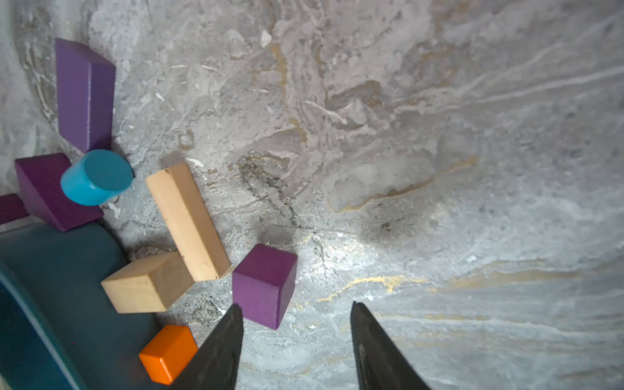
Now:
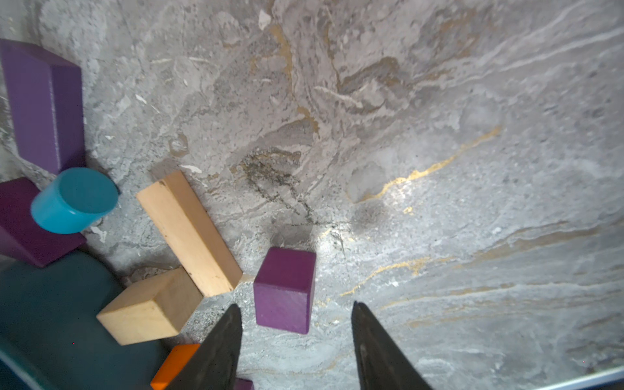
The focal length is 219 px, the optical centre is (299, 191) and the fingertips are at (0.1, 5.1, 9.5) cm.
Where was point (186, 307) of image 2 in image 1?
[176, 288]
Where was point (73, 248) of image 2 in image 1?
[92, 219]
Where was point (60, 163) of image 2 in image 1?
[89, 145]
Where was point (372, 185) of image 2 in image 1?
[353, 197]
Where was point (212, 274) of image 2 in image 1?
[201, 260]
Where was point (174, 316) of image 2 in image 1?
[165, 293]
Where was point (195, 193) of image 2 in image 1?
[196, 184]
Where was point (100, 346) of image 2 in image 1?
[101, 311]
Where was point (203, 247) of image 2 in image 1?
[196, 234]
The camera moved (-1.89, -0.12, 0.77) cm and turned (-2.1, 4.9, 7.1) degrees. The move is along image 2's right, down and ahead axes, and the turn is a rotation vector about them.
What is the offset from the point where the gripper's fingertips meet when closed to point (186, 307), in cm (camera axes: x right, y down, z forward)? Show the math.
Match in image 1: (176, 288)
Lens distortion: small
Without the rotation = (176, 288) rotated by (2.1, -4.9, -7.1) degrees = (166, 299)
Disparity in x = 166 - 186 = -20 px
Pixels from centre = 166 - 299 = -133 px
Depth = (focal length × move right - pixels from centre × move ahead) / disparity = (219 × (-1.89) - (-133) × 0.77) / (-20) = (-413.91 - (-102.41)) / (-20) = -311.5 / (-20) = 15.6 cm
Right of the camera ≈ -8.1 cm
Down from the camera ≈ 7.7 cm
Offset = (right, down, depth) - fingertips = (-8.1, 7.7, 15.6) - (0.1, 5.1, 9.5) = (-8.2, 2.6, 6.1) cm
Would the fingertips close on that exact spot? no
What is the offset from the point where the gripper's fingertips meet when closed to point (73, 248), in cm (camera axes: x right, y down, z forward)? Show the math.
Match in image 1: (92, 219)
Lens distortion: small, but non-square pixels can throw off triangulation
Depth ≈ 16.0 cm
Right of the camera ≈ -16.5 cm
Down from the camera ≈ 3.9 cm
Offset = (right, down, depth) - fingertips = (-16.5, 3.9, 16.0) - (0.1, 5.1, 9.5) = (-16.6, -1.2, 6.5) cm
Would the fingertips close on that exact spot? no
